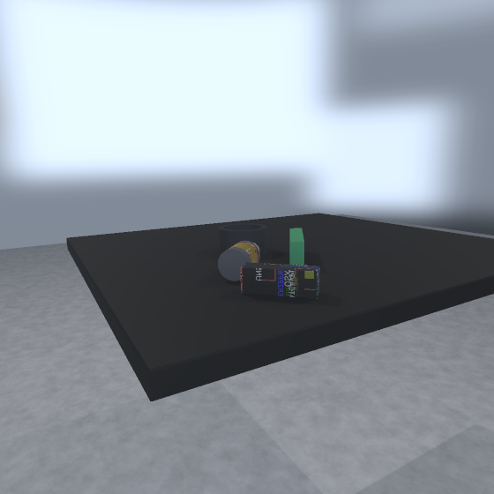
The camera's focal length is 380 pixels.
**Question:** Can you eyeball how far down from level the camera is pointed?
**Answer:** roughly 12°

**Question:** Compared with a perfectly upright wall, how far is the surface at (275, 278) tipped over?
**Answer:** roughly 0°

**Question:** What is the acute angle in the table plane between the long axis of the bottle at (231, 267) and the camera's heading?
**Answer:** roughly 16°

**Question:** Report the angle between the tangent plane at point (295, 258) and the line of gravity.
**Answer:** roughly 0°

